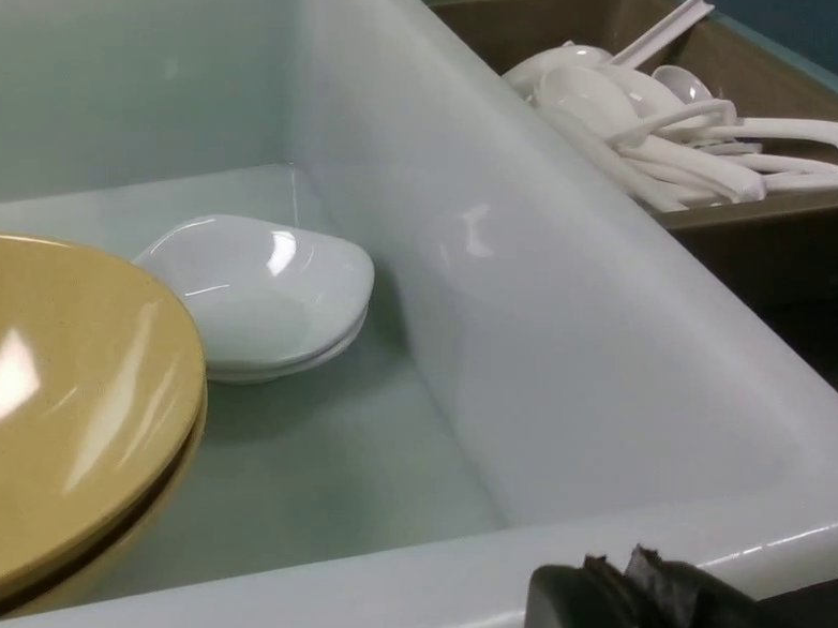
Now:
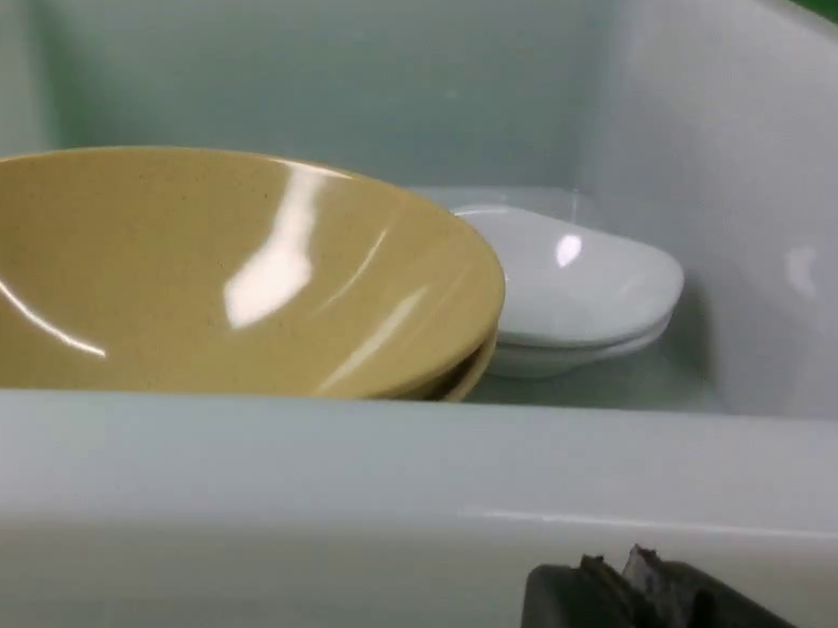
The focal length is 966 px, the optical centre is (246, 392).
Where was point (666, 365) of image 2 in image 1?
[372, 348]
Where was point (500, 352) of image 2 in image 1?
[222, 379]
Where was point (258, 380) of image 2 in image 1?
[17, 462]
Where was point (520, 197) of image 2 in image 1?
[240, 182]
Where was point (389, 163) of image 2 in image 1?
[115, 169]
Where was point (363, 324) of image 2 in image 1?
[99, 396]
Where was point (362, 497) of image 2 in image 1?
out of view
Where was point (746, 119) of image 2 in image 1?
[398, 132]
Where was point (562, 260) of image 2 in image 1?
[273, 268]
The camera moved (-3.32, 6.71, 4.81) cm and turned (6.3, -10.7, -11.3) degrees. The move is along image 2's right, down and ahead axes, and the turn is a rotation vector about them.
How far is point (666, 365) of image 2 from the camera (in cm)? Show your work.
Match in image 1: (372, 348)
Lens distortion: small
Corrected for the turn = (372, 348) rotated by (-6.3, 10.7, 11.3) degrees = (558, 499)
Disparity in y = 499 - 365 = 134 px
Pixels from centre = 499 - 392 = 107 px
Depth = (focal length × move down - pixels from centre × move ahead) / disparity = (966 × 6.71 - 107 × 4.81) / 134 = (6481.86 - 514.67) / 134 = 5967.19 / 134 = 44.5 cm
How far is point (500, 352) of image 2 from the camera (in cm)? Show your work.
Match in image 1: (222, 379)
Lens distortion: small
Corrected for the turn = (222, 379) rotated by (-6.3, 10.7, 11.3) degrees = (396, 499)
Disparity in y = 499 - 352 = 147 px
Pixels from centre = 499 - 392 = 107 px
Depth = (focal length × move down - pixels from centre × move ahead) / disparity = (966 × 6.71 - 107 × 4.81) / 147 = (6481.86 - 514.67) / 147 = 5967.19 / 147 = 40.6 cm
